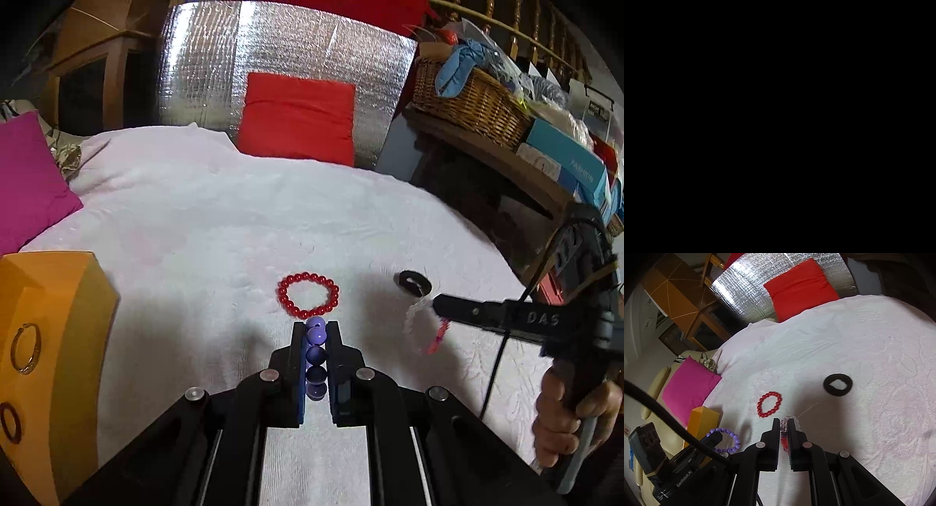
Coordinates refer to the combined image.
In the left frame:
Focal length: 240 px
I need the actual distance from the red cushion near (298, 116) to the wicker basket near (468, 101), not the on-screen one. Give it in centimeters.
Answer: 55.0cm.
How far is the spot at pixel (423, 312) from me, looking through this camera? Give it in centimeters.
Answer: 26.7cm.
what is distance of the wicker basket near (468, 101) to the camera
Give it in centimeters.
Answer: 46.4cm.
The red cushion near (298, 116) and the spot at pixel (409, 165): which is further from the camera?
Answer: The spot at pixel (409, 165).
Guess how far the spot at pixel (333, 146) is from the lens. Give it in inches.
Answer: 28.3in.
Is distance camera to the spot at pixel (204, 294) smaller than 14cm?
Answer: No.
